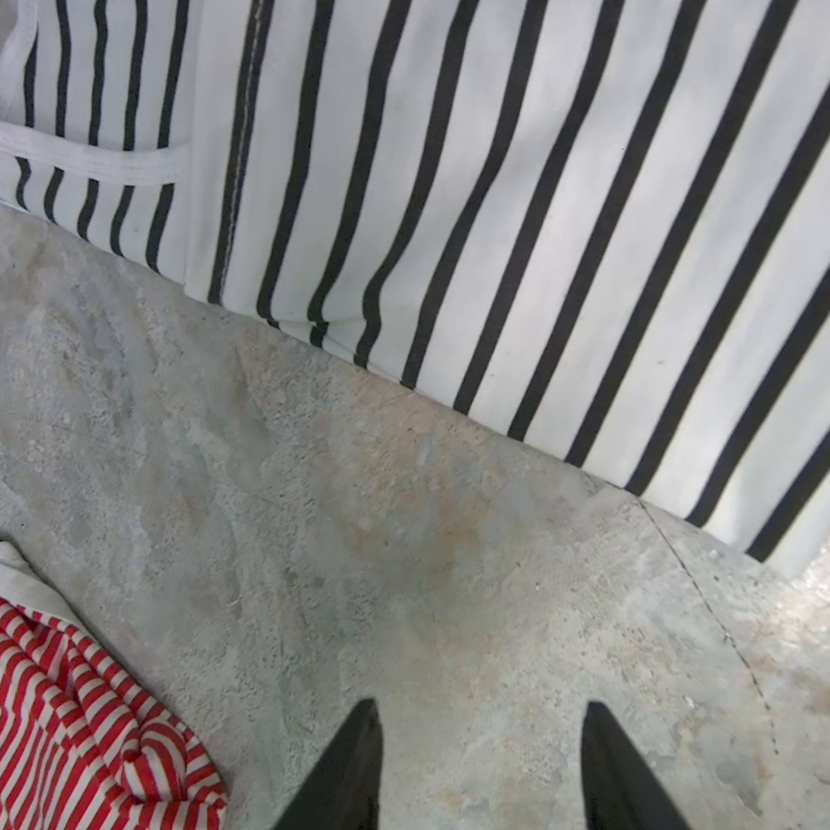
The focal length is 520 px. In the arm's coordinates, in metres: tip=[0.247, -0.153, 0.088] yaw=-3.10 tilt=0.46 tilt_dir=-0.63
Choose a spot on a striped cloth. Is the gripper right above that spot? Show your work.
Striped cloth: at (50, 779)
Going straight down, the gripper lands at: (565, 543)
Error right in the image ≈ -0.232 m
Error up in the image ≈ -0.130 m
Image right, in the arm's axes = (cos(yaw), sin(yaw)) = (cos(-3.10), sin(-3.10)) = (-0.999, -0.042)
Image up, in the arm's axes = (-sin(yaw), cos(yaw)) = (0.042, -0.999)
Move = error right × image right + error up × image up = -0.232 × (-0.999, -0.042) + (-0.130) × (0.042, -0.999) = (0.226, 0.140) m
New position = tip + move = (0.247, -0.153) + (0.226, 0.140) = (0.473, -0.013) m
Distance to move = √(0.226² + 0.140²) = 0.266 m
Lined up (within 0.02 m)? 0.266 ≥ 0.02, so no
